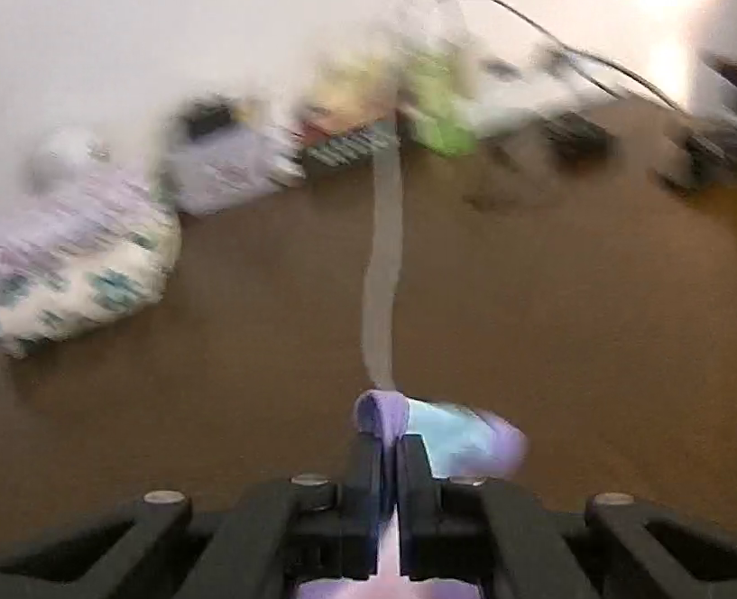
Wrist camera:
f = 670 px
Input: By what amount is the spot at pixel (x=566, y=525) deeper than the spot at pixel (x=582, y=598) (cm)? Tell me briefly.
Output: My estimate is 2.2 cm.
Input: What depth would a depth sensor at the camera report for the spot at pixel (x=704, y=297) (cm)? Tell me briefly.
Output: 28.5 cm or so.
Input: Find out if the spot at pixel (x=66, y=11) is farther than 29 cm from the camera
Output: Yes
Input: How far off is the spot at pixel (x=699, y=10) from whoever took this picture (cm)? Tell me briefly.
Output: Its depth is about 65.5 cm.
